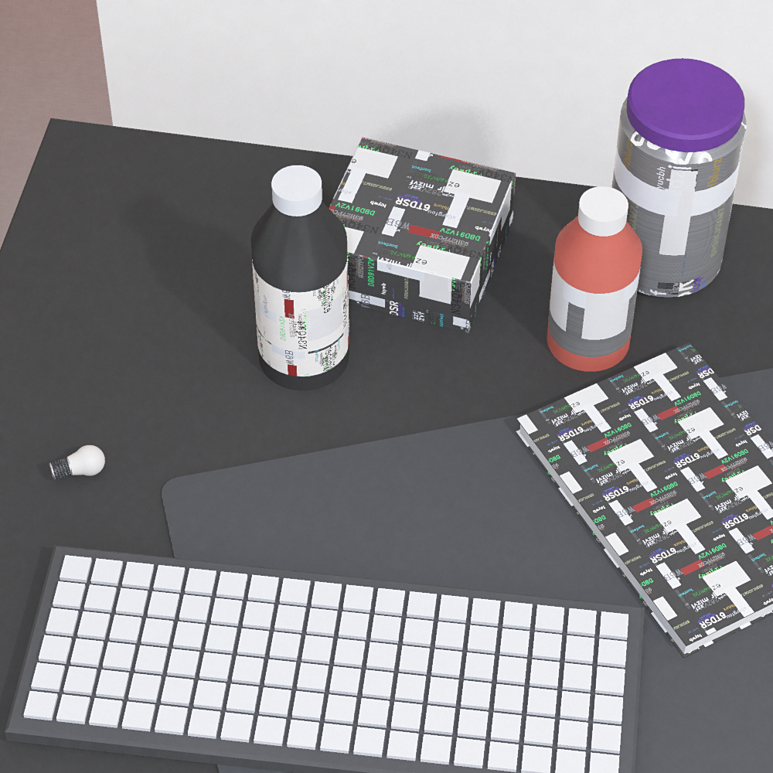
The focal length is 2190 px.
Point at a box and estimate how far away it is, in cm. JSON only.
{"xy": [422, 231], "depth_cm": 144.3}
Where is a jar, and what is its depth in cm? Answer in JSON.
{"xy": [679, 170], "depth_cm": 137.3}
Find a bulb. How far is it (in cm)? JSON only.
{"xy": [80, 463], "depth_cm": 136.7}
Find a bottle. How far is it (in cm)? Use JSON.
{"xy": [301, 284], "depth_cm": 134.3}
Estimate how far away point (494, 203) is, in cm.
145.9
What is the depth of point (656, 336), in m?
1.453
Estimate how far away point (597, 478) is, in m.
1.359
